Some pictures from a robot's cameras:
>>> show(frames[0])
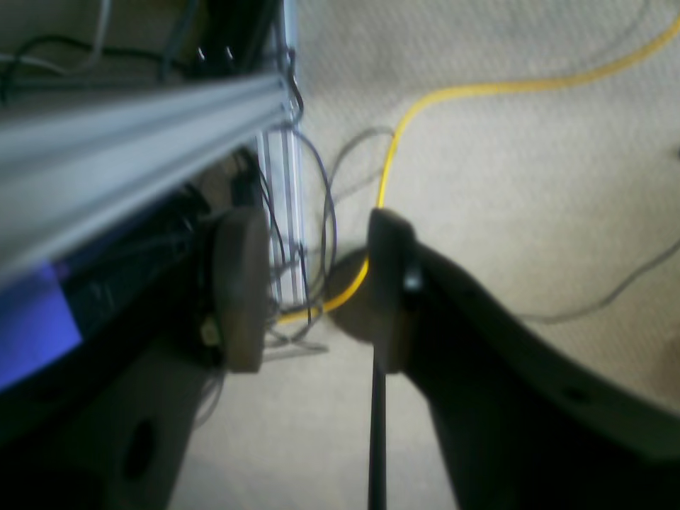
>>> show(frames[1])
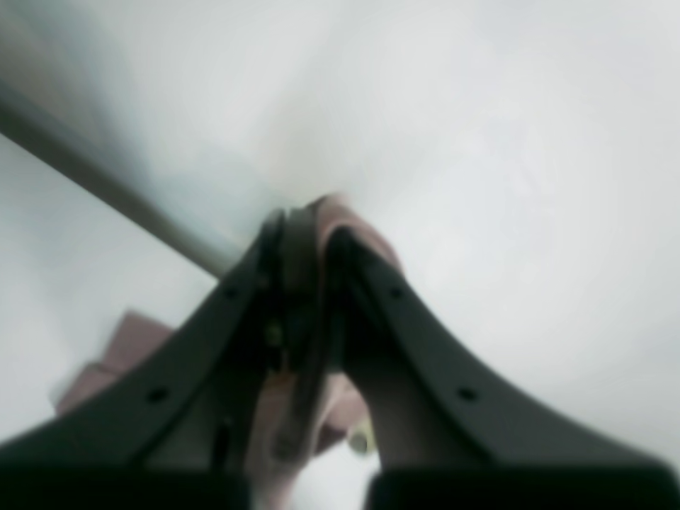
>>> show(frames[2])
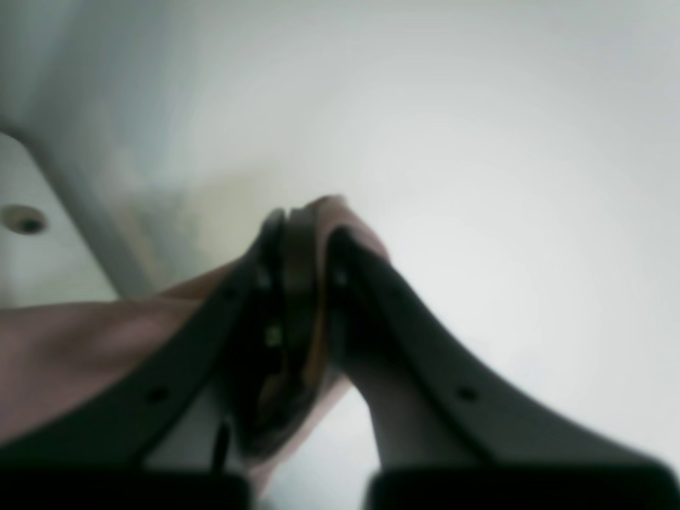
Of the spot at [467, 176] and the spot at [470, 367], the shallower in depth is the spot at [470, 367].
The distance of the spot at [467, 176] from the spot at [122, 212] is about 67.5 centimeters.
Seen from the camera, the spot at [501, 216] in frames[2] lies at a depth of 51.1 centimeters.
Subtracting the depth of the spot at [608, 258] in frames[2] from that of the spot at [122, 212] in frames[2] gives 30.8 centimeters.
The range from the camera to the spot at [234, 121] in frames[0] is 37.3 centimeters.
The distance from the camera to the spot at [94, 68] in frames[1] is 52.8 centimeters.
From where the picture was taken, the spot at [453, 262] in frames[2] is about 54.4 centimeters away.
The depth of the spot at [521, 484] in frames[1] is 4.1 centimeters.
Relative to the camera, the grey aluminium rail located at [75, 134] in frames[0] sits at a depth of 17.6 centimeters.
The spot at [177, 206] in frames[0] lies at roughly 68.8 centimeters from the camera.
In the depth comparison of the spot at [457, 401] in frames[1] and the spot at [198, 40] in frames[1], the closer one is the spot at [457, 401] in frames[1].
